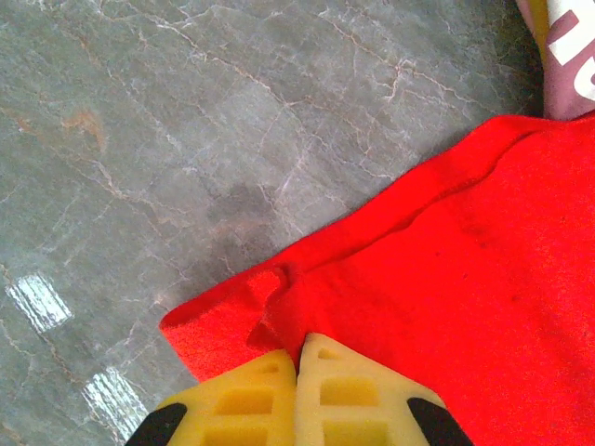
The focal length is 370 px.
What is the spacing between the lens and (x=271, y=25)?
0.162 meters

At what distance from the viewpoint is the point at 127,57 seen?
0.155 metres

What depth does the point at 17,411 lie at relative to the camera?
0.154 meters

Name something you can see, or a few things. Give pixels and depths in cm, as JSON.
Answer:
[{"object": "bare grey table", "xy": [185, 140], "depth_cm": 15.9}, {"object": "red t-shirt", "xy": [447, 307], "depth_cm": 17.0}]

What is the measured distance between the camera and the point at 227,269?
0.164m

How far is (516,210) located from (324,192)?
3.61 inches

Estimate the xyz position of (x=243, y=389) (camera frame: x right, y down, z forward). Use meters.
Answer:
(-0.010, 0.032, 0.070)

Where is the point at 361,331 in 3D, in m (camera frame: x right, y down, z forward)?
(0.030, 0.048, 0.162)

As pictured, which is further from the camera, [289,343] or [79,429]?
[79,429]

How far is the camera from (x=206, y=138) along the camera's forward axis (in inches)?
6.31

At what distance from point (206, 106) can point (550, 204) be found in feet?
0.551

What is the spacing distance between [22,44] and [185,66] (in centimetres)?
6.5

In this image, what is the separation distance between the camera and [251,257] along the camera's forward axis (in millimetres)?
165

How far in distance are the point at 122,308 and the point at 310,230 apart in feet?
0.294

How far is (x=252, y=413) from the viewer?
72 millimetres

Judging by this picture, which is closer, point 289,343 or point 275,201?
point 289,343

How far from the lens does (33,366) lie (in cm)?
15.4
